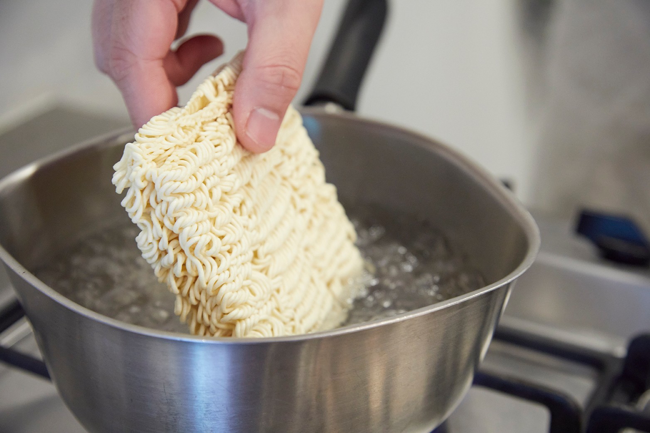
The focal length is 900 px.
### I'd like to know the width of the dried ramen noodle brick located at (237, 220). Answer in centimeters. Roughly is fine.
12cm.

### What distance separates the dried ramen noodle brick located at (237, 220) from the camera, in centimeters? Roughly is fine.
38cm.

